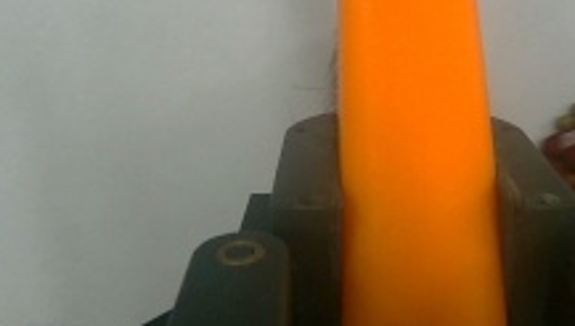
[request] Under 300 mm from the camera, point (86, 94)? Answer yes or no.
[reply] Yes.
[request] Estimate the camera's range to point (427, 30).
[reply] Close to 7.6 cm.
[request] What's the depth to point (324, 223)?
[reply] 7.7 cm from the camera.
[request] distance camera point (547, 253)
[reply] About 7.4 cm from the camera.
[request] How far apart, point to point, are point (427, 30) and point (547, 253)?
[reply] The distance is about 3.4 cm.
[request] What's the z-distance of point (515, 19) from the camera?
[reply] Its depth is about 15.3 cm.
